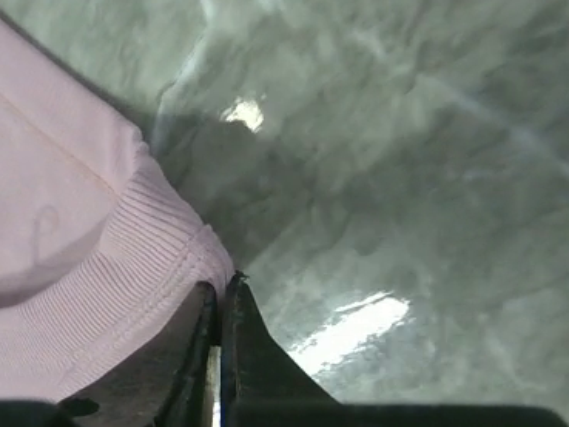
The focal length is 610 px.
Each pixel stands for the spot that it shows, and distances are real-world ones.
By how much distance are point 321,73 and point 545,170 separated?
6.1 centimetres

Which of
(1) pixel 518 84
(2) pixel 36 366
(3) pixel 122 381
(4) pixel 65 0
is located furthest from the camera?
(2) pixel 36 366

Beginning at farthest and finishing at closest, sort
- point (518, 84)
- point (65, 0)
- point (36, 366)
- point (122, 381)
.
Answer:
1. point (36, 366)
2. point (65, 0)
3. point (518, 84)
4. point (122, 381)

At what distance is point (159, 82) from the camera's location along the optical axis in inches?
6.72

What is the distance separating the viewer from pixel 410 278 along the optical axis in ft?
0.557

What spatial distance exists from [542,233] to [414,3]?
0.217 ft

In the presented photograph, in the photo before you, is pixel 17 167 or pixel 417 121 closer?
pixel 417 121

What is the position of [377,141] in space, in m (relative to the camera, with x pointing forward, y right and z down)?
(0.162, 0.024, -0.019)

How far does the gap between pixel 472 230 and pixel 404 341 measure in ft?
0.124

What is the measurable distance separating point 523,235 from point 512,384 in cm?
4.4

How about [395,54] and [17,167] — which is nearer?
[395,54]

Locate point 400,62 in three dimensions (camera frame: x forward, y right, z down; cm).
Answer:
(15.5, 2.9, -3.8)

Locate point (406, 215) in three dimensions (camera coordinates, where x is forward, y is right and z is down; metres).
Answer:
(0.165, 0.032, 0.000)

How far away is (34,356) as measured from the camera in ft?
0.679

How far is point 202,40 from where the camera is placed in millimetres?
165

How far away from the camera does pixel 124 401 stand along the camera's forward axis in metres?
0.076

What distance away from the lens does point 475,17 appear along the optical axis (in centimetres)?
14.8

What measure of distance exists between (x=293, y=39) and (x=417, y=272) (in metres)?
0.071

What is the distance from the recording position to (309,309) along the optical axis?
18.0 centimetres

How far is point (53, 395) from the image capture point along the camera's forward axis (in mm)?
214

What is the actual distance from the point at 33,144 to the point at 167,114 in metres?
0.046

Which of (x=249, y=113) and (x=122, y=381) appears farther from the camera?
(x=249, y=113)

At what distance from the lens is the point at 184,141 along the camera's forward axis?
174 millimetres
